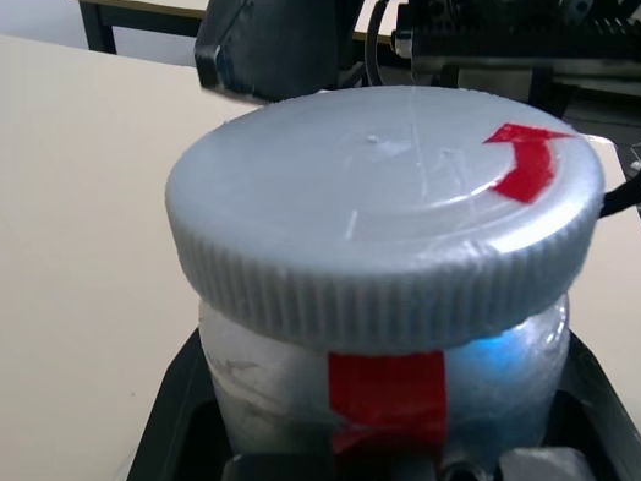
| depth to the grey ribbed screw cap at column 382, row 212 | 2.4 in |
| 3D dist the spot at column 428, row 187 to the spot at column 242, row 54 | 2.1 in |
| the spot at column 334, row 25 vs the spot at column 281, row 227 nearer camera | the spot at column 281, row 227 |
